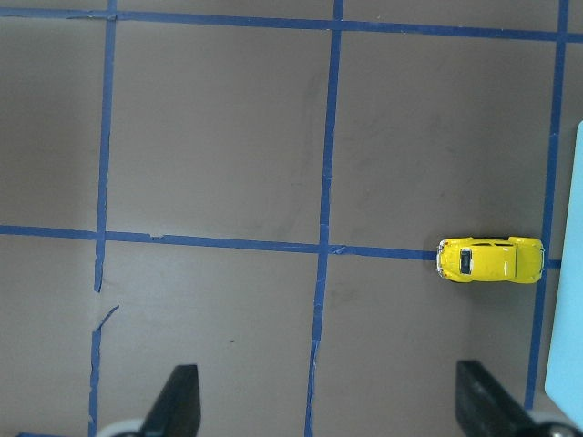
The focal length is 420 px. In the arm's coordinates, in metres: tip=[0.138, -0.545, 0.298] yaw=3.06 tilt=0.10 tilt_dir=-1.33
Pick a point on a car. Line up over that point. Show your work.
Car: at (513, 259)
Where the gripper would land: (315, 272)
Offset right in the picture ~ 0.196 m
Offset up in the picture ~ 0.016 m
Picture right, in the arm's axes = (cos(yaw), sin(yaw)) = (cos(3.06), sin(3.06)) = (-0.997, 0.082)
Picture up, in the arm's axes = (-sin(yaw), cos(yaw)) = (-0.082, -0.997)
Move = offset right * picture right + offset up * picture up = 0.196 * (-0.997, 0.082) + 0.016 * (-0.082, -0.997) = (-0.197, 0.000) m
Goal = tip + move = (0.138, -0.545) + (-0.197, 0.000) = (-0.059, -0.545) m
Length of the move = sqrt((-0.197)**2 + 0.000**2) = 0.197 m
Lined up to begin with (within 0.02 m)? 0.197 >= 0.02, so no
